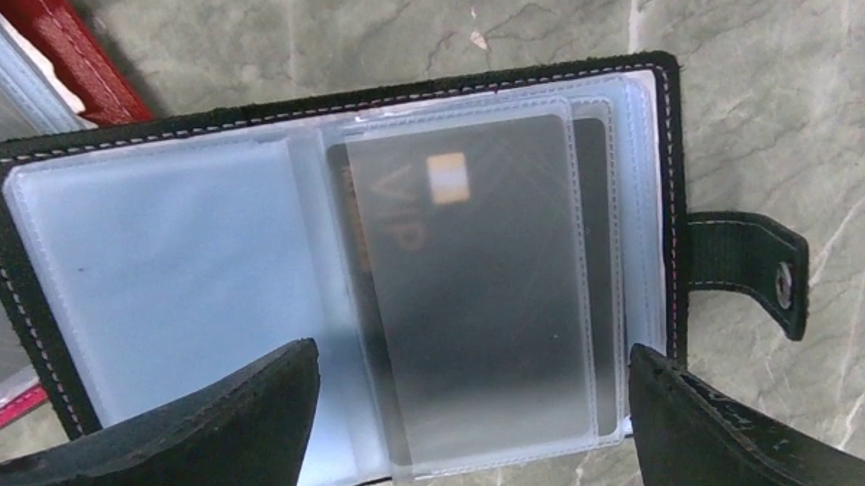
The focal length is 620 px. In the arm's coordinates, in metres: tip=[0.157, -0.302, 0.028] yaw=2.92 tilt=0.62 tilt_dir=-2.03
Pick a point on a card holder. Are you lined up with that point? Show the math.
Card holder: pixel (433, 224)
Spot straight below the gripper: (468, 345)
Offset right in the picture ≈ -0.008 m
Offset up in the picture ≈ 0.031 m
Picture right, in the arm's axes = (cos(yaw), sin(yaw)) = (cos(2.92), sin(2.92)) = (-0.976, 0.220)
Picture up, in the arm's axes = (-sin(yaw), cos(yaw)) = (-0.220, -0.976)
Move = offset right × picture right + offset up × picture up = -0.008 × (-0.976, 0.220) + 0.031 × (-0.220, -0.976) = (0.001, -0.032) m
Goal = tip + move = (0.157, -0.302) + (0.001, -0.032) = (0.158, -0.334) m
Length of the move = √(0.001² + (-0.032)²) = 0.032 m
Lined up (within 0.02 m)? 0.032 ≥ 0.02, so no
